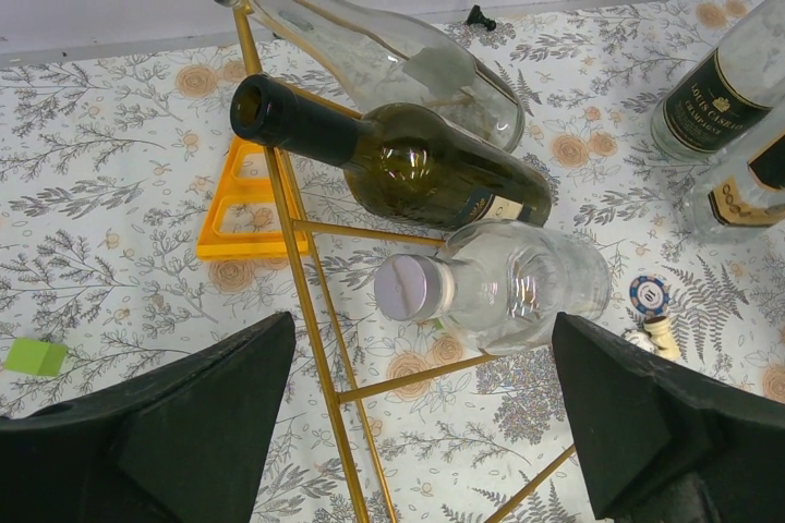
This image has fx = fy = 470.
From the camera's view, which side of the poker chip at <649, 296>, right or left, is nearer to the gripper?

Left

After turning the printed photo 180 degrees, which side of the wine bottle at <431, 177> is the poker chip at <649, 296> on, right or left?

Left

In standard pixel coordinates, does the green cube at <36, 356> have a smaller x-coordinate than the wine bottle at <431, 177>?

Yes

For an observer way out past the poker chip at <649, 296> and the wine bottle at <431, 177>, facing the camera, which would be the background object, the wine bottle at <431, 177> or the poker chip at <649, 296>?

The wine bottle

